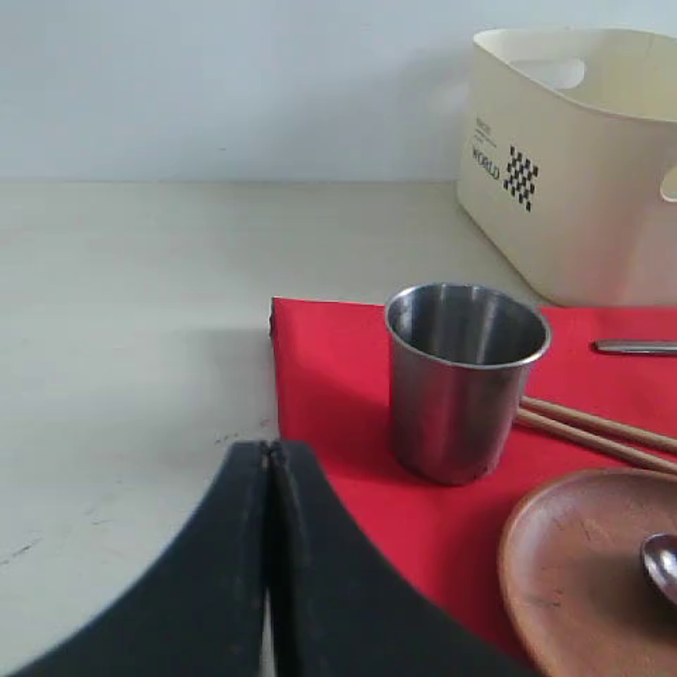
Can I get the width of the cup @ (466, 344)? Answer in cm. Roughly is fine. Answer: Approx. 6cm
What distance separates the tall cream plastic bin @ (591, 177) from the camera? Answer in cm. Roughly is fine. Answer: Approx. 43cm
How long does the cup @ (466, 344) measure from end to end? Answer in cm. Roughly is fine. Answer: Approx. 10cm
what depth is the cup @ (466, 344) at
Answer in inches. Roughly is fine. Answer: Approx. 14in
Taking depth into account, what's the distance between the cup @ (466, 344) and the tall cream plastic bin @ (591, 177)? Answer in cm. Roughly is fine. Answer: Approx. 16cm
